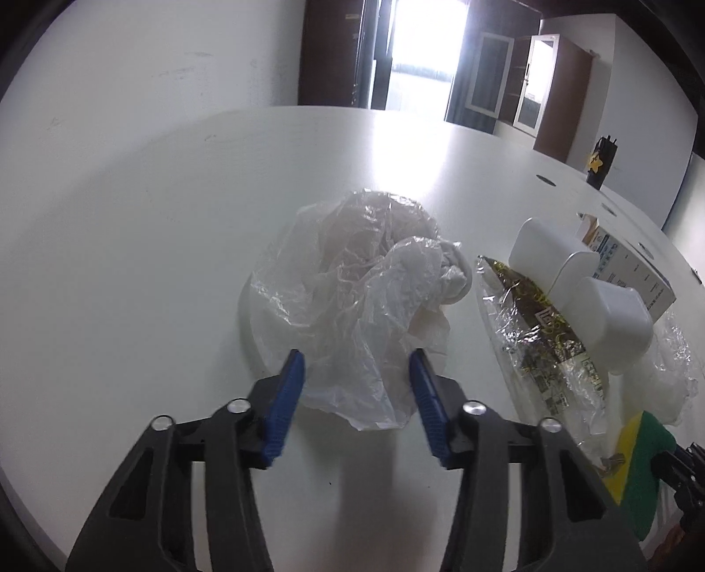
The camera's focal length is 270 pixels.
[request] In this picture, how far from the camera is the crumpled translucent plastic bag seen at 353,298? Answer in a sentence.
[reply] The photo places the crumpled translucent plastic bag seen at 353,298 at a depth of 11.8 centimetres.
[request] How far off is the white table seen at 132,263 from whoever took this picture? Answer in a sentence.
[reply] The depth of the white table seen at 132,263 is 17.3 centimetres.
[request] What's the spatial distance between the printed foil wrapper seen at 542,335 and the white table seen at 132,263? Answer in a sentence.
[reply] The distance of the printed foil wrapper seen at 542,335 from the white table seen at 132,263 is about 31.7 centimetres.
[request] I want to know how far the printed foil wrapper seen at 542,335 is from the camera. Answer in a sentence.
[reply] The range from the camera to the printed foil wrapper seen at 542,335 is 14.2 centimetres.
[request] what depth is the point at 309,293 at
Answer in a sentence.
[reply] The distance between the camera and the point at 309,293 comes out to 13.2 centimetres.
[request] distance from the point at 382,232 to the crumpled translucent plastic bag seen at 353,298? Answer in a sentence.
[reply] The actual distance between the point at 382,232 and the crumpled translucent plastic bag seen at 353,298 is close to 4.2 centimetres.
